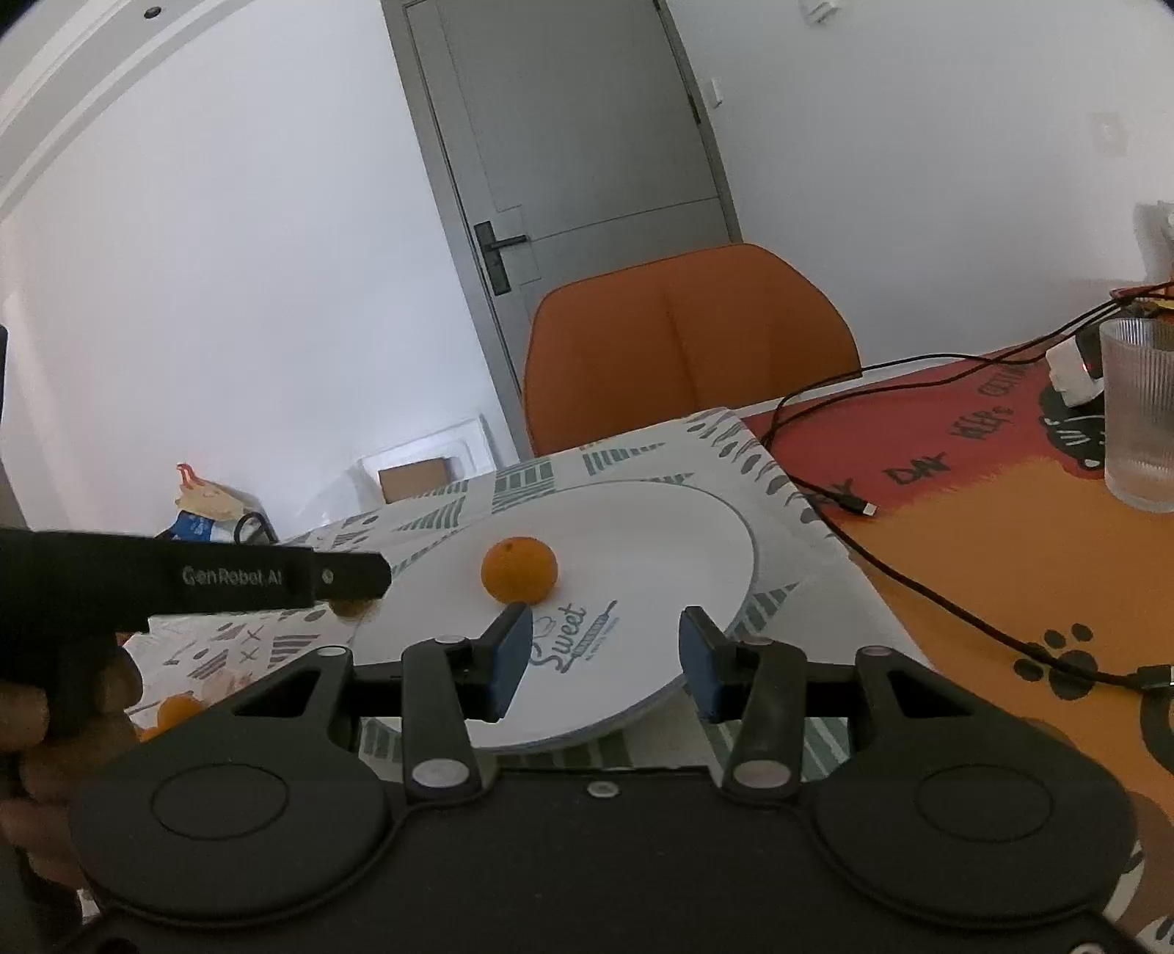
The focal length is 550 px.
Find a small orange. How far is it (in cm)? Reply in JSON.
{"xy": [519, 568], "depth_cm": 30.2}
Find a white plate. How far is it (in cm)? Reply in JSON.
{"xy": [642, 551], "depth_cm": 31.2}
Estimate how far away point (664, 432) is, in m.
0.526
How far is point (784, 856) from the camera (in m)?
0.042
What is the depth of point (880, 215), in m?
0.879
